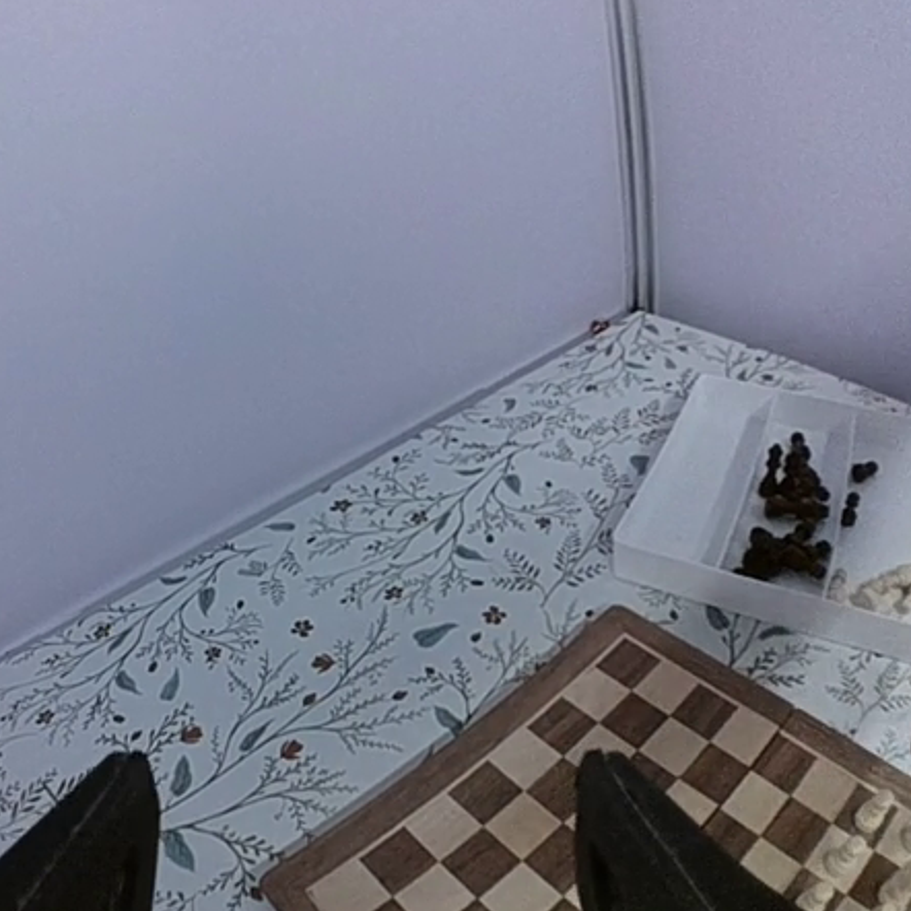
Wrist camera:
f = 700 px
> How far the fingers are from the board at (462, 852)? Roughly is fine. Tell me briefly.
The fingertips are 28 centimetres from the board.
